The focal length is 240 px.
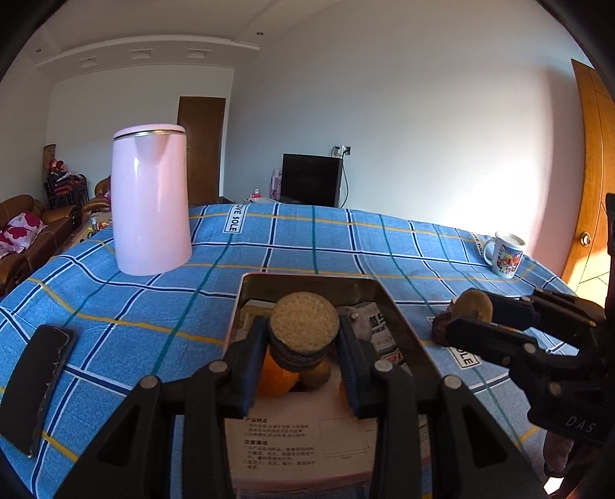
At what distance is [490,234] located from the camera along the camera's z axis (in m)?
0.97

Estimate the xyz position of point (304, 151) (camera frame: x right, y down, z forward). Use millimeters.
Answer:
(32, -1086, 2113)

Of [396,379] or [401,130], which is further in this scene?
[401,130]

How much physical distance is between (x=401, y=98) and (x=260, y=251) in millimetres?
1531

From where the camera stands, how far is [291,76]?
6.623 ft

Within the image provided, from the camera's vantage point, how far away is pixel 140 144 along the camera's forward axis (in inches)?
8.75

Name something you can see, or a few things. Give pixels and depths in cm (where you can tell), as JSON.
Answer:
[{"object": "black phone", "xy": [35, 384]}, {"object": "pink tin box", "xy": [400, 323], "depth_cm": 19.8}, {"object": "printed mug", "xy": [506, 255]}, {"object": "pink kettle", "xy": [151, 200], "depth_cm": 26.7}, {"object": "kiwi", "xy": [317, 378], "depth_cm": 16.0}]

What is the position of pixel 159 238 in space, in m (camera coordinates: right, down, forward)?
(-0.203, -0.035, 0.293)

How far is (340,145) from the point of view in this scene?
1734 mm

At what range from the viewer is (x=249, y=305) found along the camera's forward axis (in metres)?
0.25

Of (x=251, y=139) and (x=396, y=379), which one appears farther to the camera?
(x=251, y=139)

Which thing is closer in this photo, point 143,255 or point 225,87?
point 143,255

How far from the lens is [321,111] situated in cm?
180.4

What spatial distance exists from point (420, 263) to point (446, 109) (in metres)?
1.23

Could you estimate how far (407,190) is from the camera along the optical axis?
1.36m

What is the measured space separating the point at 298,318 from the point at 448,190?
141.2 centimetres

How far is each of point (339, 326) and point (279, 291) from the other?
153 millimetres

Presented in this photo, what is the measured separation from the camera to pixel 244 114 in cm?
305.7
